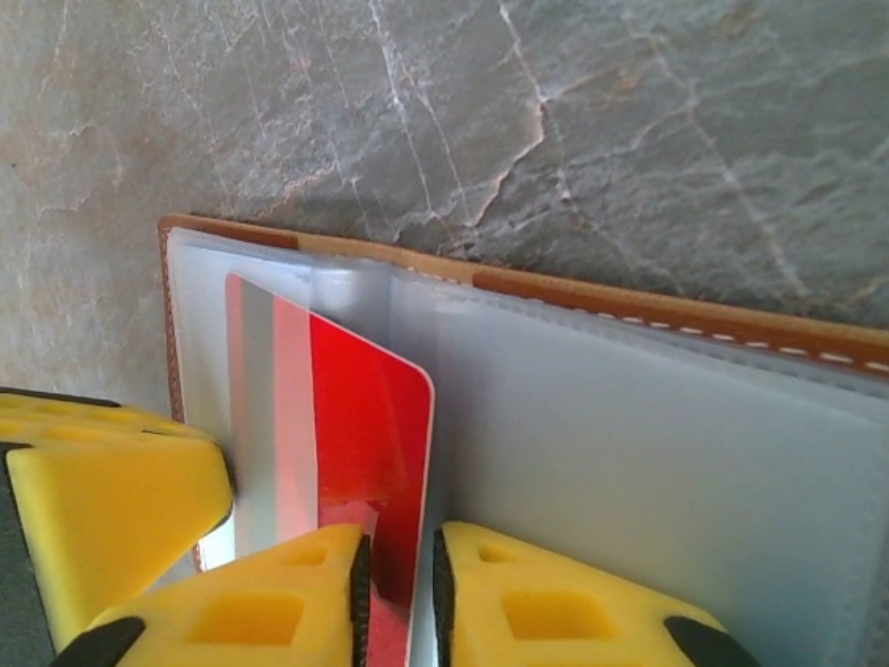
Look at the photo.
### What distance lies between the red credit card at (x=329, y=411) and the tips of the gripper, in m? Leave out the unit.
0.024

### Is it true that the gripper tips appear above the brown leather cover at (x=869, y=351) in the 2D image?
No.

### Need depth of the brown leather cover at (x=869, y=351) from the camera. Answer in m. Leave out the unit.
0.055

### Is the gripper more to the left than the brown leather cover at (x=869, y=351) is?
Yes.

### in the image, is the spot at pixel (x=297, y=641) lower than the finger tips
Yes.

